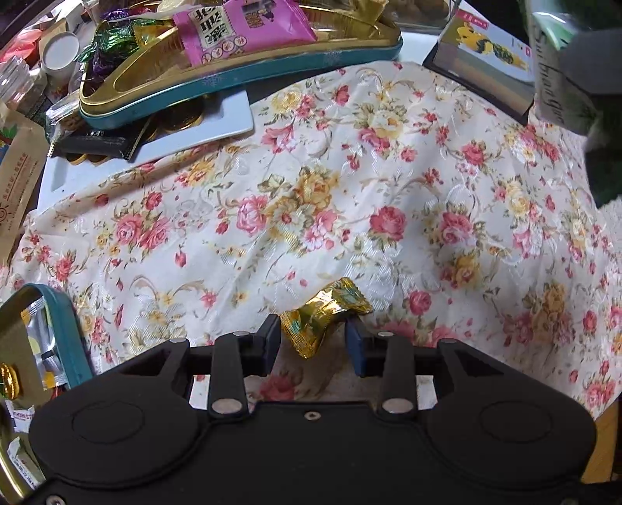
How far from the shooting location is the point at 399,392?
2.56 inches

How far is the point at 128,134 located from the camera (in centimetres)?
18.4

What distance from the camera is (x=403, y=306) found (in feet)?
0.574

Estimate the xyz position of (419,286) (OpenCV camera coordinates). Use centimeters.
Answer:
(6.9, 2.2, 18.0)

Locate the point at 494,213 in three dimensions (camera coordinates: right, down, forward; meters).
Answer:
(0.141, -0.031, 0.194)

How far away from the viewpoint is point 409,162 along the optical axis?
0.641 feet

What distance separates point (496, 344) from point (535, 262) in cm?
7.8

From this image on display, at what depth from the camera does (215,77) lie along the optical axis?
17.8cm

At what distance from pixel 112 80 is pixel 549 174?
0.391 metres

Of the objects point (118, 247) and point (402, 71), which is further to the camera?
point (402, 71)

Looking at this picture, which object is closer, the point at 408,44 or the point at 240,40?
the point at 240,40

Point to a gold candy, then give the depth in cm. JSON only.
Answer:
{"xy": [320, 317], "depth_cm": 14.4}

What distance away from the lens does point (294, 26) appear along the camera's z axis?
0.185 metres

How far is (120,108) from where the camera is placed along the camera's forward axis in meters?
0.159

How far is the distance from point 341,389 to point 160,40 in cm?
29.2

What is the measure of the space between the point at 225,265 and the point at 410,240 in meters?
0.122

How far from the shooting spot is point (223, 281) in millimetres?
178
